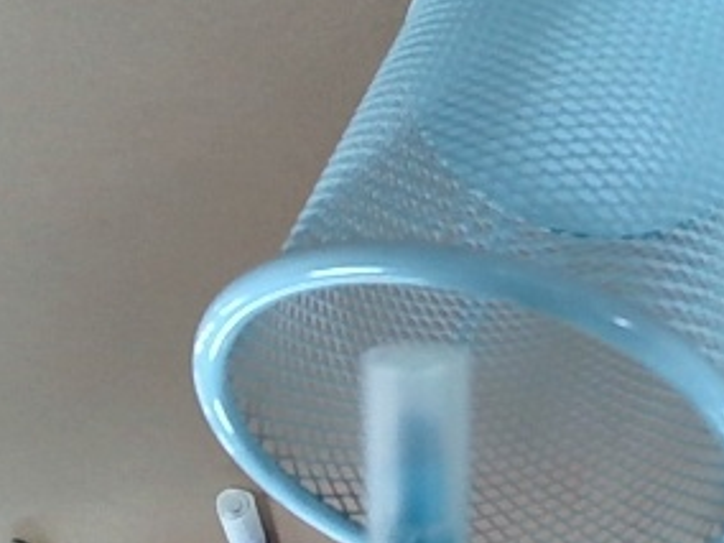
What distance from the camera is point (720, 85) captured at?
0.517ft

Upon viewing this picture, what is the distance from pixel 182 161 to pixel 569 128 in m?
0.15

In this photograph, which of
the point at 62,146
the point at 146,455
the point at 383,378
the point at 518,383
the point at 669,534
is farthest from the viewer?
the point at 146,455

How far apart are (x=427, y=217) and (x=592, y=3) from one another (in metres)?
0.06

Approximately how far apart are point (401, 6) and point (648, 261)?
0.348ft

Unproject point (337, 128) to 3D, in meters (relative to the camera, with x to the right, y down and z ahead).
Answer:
(-0.005, -0.035, 0.245)

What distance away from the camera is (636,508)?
169 millimetres

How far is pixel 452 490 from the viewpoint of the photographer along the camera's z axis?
138 mm

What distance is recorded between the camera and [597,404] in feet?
0.58

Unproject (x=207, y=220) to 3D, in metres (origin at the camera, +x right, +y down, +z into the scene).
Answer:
(-0.043, -0.014, 0.289)

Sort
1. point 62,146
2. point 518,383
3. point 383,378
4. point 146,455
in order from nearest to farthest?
point 383,378 → point 518,383 → point 62,146 → point 146,455

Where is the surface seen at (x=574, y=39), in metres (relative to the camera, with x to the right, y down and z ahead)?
(0.034, -0.037, 0.155)

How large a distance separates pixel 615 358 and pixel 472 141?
0.06 m

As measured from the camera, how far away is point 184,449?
402 millimetres

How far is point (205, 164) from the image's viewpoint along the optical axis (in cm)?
27.2

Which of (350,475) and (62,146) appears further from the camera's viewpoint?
(62,146)

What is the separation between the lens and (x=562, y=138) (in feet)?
0.46

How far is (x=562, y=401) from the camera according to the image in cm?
18.2

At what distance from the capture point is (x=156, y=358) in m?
0.36

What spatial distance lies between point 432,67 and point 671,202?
0.158ft

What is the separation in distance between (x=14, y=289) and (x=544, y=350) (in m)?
0.23

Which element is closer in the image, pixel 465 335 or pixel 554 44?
pixel 554 44
